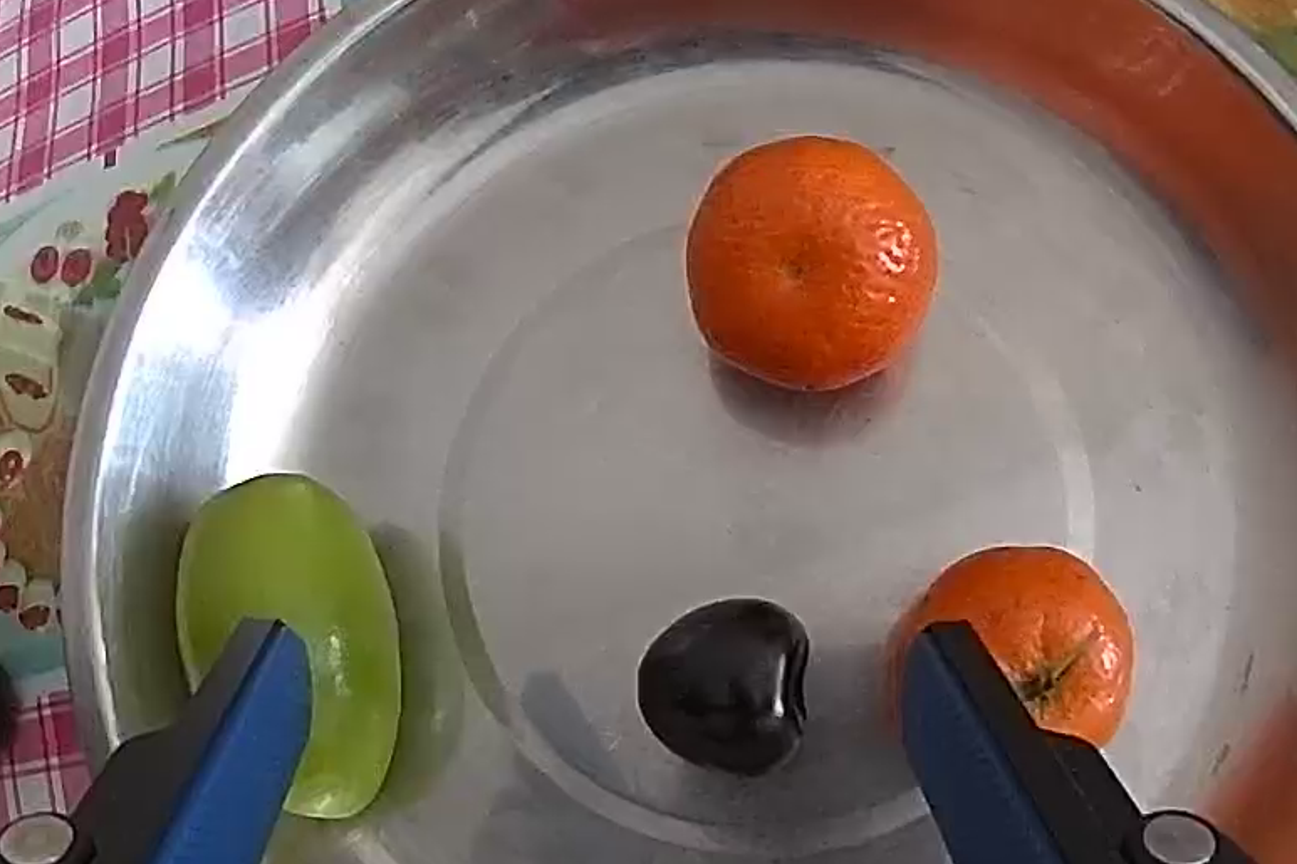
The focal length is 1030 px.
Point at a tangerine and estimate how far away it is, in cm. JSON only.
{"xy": [812, 250], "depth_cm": 14.6}
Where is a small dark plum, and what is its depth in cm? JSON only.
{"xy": [729, 673], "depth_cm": 14.3}
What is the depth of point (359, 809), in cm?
16.3
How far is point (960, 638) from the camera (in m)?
0.10
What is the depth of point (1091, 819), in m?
0.07
